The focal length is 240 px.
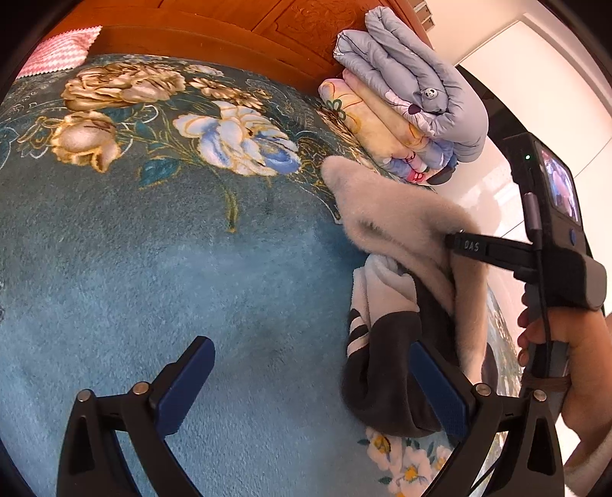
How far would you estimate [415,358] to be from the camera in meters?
0.10

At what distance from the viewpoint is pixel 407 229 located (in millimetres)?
200

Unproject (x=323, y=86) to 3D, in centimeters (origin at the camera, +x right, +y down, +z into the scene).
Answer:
(4.7, -60.1, 60.2)

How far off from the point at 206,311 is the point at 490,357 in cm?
51.0

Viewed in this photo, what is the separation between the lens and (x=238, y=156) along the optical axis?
248 millimetres

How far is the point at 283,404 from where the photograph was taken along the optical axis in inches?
5.45

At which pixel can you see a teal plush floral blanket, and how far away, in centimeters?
[134, 267], 12.1 centimeters

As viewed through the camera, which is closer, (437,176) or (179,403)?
(179,403)

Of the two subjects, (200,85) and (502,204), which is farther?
(502,204)

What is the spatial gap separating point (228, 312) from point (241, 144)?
0.23 m

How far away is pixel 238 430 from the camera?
0.11 meters

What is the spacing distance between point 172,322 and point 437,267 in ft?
0.73

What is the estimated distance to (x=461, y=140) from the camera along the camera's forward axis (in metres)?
0.47

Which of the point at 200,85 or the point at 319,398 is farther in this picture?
the point at 200,85

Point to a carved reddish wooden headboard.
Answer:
(214, 34)

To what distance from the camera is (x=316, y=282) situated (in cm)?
21.9

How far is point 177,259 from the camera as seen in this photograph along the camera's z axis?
0.474 ft

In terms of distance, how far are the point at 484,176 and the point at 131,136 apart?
5.253ft

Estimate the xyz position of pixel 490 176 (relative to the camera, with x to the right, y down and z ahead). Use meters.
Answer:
(1.102, -0.566, 1.035)
